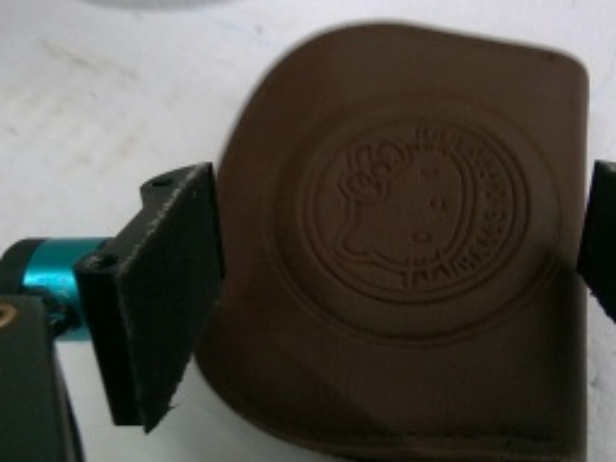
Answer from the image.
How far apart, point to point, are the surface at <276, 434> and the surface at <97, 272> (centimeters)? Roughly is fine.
5 cm
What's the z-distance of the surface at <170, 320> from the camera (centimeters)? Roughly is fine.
8 cm
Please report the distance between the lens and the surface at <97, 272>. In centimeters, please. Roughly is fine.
7 cm
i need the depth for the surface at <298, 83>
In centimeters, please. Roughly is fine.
13 cm
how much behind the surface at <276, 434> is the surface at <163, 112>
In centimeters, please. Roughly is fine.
8 cm
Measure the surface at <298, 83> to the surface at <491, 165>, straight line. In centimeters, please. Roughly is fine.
5 cm
